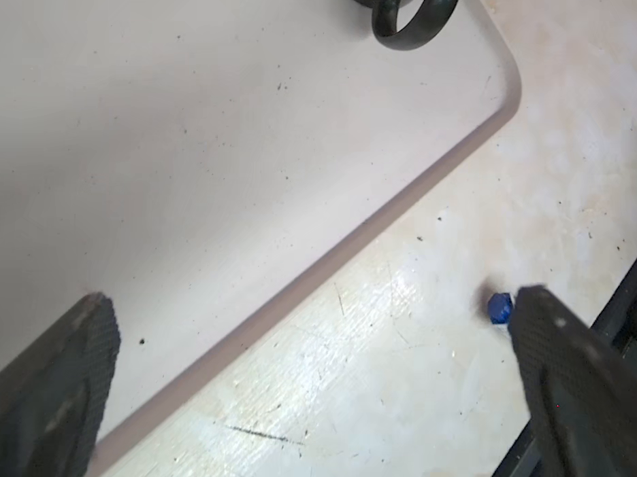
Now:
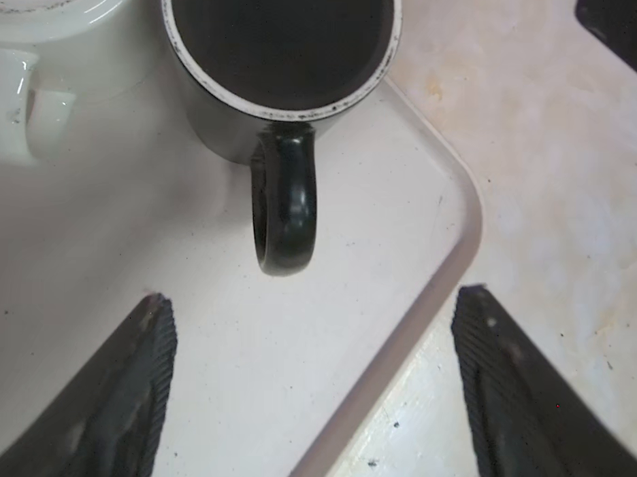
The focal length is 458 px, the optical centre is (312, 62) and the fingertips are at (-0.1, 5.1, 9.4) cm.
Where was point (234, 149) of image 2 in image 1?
out of view
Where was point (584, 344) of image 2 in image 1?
[574, 215]
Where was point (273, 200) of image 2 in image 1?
out of view
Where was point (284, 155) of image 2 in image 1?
out of view
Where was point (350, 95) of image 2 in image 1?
out of view
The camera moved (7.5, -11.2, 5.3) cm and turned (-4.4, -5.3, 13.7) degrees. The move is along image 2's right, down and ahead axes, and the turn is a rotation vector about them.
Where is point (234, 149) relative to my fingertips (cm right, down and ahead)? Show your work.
In image 1: out of view, so can't triangulate
Depth ≈ 19.2 cm
Right of the camera ≈ -3.3 cm
Down from the camera ≈ 3.4 cm
From the fingertips = (right, down, depth) - fingertips = (-3.3, 3.4, 19.2) - (-0.1, 5.1, 9.4) = (-3.2, -1.7, 9.8) cm
Would closing now pinch that exact spot? no
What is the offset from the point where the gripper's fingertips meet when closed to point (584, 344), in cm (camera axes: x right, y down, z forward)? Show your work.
In image 1: (574, 215)
Lens distortion: small
With the camera's turn undone = (574, 215) rotated by (4.4, 5.3, -13.7) degrees = (655, 112)
Shift in y = 112 - 344 = -232 px
Pixels from centre = 112 - 62 = 50 px
Depth = (focal length * move down - pixels from centre * move ahead) / shift = (458 * (-11.2) - 50 * 5.3) / (-232) = (-5129.6 - 265) / (-232) = -5394.6 / (-232) = 23.3 cm
Right of the camera ≈ 13.8 cm
Down from the camera ≈ 13.5 cm
From the fingertips = (right, down, depth) - fingertips = (13.8, 13.5, 23.3) - (-0.1, 5.1, 9.4) = (13.9, 8.4, 13.9) cm
Would closing now pinch that exact spot? no
